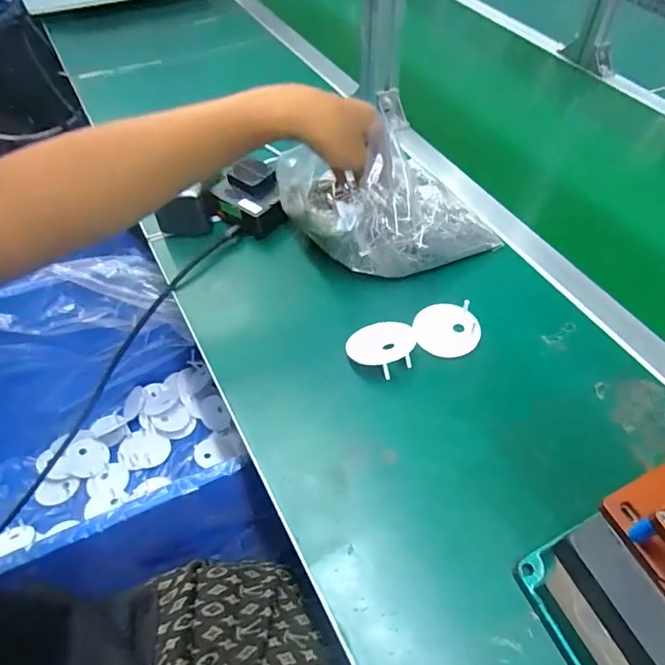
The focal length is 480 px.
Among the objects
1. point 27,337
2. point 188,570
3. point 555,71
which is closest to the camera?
point 188,570

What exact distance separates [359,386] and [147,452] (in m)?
0.588

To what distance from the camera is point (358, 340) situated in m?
0.440

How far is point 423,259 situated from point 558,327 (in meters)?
0.150

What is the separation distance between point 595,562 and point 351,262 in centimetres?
33.3

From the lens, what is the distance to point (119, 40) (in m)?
0.952

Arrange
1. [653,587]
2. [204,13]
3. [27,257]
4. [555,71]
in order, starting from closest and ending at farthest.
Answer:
[653,587] < [27,257] < [555,71] < [204,13]

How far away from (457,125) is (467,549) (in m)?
0.839

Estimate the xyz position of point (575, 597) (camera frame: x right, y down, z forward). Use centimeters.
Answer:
(15.4, 16.8, 28.0)

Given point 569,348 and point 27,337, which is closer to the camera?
point 569,348

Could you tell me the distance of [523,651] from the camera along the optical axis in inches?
11.25

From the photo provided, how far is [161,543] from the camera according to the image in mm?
603

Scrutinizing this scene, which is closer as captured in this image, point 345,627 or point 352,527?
point 345,627

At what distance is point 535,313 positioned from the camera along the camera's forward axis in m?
0.461

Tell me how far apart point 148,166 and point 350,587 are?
13.40 inches

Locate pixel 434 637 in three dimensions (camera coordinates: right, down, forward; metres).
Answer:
(0.067, 0.198, 0.298)

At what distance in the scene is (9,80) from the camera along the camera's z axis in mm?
1275

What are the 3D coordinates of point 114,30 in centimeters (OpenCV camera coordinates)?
(-38.8, -54.6, 94.3)

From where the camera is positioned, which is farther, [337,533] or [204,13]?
[204,13]

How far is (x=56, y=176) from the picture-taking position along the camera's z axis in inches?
14.29

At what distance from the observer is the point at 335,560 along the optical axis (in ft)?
1.088

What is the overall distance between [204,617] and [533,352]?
39.0 cm

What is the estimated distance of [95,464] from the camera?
0.853m
